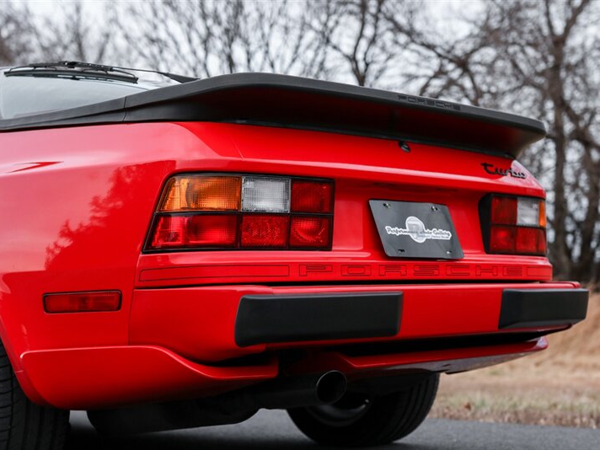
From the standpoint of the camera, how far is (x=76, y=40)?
16.2m

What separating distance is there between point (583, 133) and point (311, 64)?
4676 mm

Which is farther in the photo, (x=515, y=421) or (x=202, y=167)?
(x=515, y=421)

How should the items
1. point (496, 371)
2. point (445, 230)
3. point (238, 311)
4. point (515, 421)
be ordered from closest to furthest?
point (238, 311) < point (445, 230) < point (515, 421) < point (496, 371)

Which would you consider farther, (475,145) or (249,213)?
(475,145)

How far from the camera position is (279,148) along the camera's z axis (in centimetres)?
275

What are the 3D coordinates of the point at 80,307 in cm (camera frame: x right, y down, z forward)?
(-65, 24, 267)

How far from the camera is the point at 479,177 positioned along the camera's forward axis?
10.7ft

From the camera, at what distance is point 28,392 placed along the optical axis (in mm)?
2756

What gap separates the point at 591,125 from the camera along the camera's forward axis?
46.4ft

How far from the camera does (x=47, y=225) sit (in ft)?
9.07

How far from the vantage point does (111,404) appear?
8.95 feet

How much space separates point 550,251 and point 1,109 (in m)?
12.6

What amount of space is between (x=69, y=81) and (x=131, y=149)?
0.71m

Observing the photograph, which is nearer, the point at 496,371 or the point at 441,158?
the point at 441,158

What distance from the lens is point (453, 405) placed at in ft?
18.9

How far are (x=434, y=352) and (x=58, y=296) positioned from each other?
127 cm

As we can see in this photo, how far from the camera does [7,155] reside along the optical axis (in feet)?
9.97

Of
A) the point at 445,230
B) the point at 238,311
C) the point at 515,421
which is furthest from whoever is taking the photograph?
the point at 515,421

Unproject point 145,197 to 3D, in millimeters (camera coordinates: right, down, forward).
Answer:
(-451, -80, 2640)

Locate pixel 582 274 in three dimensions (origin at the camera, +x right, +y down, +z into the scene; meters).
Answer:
(5.08, 0.89, 16.21)

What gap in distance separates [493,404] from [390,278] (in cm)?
311

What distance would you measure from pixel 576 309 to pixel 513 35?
34.7ft
